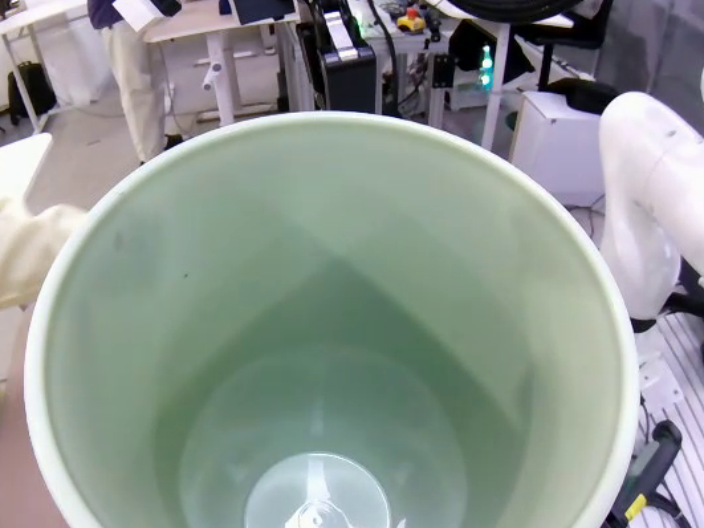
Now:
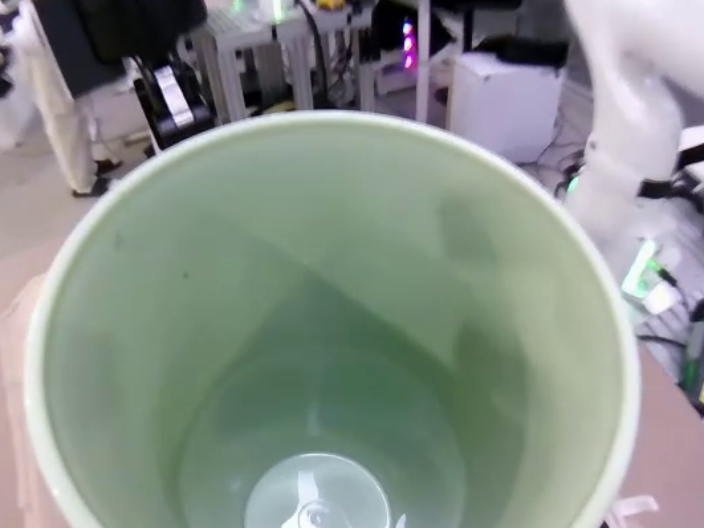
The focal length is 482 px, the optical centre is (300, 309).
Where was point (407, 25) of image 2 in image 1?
[487, 49]
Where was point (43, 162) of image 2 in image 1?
[116, 125]
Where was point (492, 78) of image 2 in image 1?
[558, 122]
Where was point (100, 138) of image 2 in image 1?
[172, 113]
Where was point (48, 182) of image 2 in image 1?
[119, 148]
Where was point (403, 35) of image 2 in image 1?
[483, 57]
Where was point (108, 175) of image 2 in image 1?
hidden
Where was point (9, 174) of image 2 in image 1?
[82, 132]
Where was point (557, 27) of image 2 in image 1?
[637, 68]
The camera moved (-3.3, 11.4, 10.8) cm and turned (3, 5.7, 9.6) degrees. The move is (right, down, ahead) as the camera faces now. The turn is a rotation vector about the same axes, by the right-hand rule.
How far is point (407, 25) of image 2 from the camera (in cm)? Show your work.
Match in image 1: (487, 49)
Lens distortion: too large to triangulate
Depth ≈ 231.2 cm
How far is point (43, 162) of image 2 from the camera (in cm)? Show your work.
Match in image 1: (116, 125)
Lens distortion: too large to triangulate
Depth ≈ 263.9 cm
